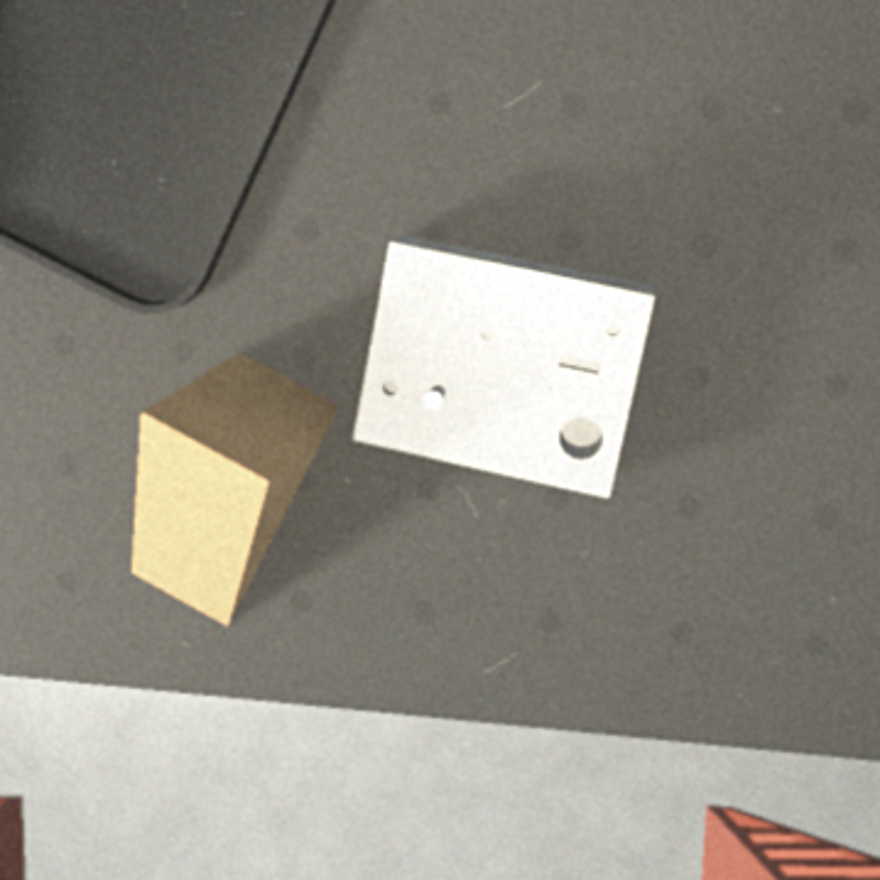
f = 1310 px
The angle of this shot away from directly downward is 15°.
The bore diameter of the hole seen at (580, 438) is 2 cm.
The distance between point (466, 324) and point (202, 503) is 12 cm.
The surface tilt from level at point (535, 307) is 0°.
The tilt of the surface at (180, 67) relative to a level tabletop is 0°.
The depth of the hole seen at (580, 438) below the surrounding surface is 2 cm.
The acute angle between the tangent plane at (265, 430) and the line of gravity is 0°.
